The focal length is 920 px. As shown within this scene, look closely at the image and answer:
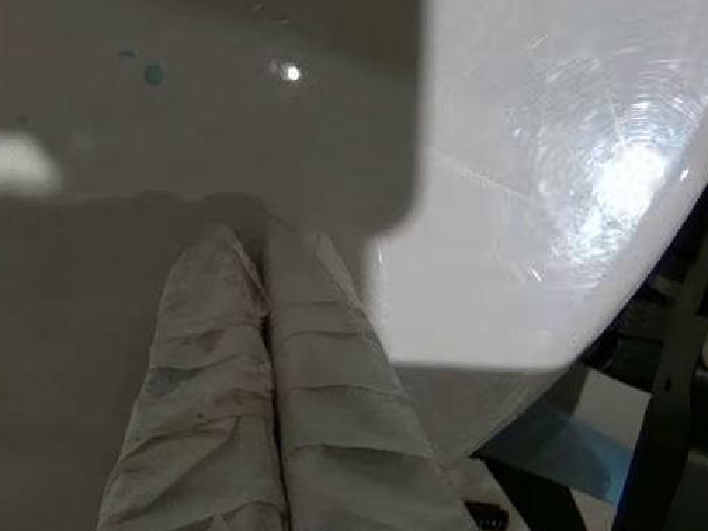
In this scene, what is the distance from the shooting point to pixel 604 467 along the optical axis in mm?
624

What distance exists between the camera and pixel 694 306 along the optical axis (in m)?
0.390

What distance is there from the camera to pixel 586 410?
0.605 m

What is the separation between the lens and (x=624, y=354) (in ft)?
2.063
